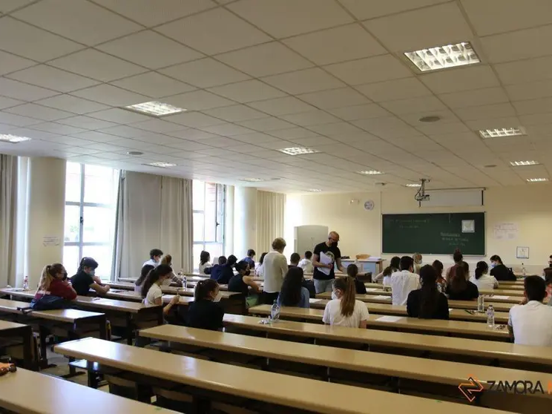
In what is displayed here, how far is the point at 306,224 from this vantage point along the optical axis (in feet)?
51.5

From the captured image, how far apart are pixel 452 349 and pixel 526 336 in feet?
2.27

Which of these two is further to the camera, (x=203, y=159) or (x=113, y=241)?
(x=113, y=241)

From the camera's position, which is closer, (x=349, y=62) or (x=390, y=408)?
(x=390, y=408)

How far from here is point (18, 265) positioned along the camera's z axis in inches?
334

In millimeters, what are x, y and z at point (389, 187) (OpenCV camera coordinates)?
(3223, -560, 13004)

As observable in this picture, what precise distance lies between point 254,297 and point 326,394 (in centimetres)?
489

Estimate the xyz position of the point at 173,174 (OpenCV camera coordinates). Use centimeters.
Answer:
(-242, -76, 1090)

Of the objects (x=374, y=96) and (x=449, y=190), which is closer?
(x=374, y=96)

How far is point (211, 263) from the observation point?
12.7 meters

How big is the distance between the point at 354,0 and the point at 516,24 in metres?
1.15

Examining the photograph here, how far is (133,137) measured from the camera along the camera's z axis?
675cm

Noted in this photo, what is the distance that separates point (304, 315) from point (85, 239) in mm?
6767

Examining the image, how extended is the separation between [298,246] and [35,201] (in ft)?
28.9

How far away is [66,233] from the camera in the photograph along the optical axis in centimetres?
952

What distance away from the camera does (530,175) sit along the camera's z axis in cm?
1009

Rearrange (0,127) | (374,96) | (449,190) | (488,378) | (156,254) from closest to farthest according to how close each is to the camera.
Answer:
(488,378)
(374,96)
(0,127)
(156,254)
(449,190)

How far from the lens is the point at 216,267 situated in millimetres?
7882

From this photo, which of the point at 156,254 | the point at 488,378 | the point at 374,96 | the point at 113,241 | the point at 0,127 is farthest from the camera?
the point at 113,241

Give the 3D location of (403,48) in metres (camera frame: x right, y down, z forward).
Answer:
(0.95, -1.19, 3.42)

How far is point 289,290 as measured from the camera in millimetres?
5220

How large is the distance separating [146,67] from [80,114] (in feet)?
6.48

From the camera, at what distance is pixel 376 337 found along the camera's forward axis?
3.50m
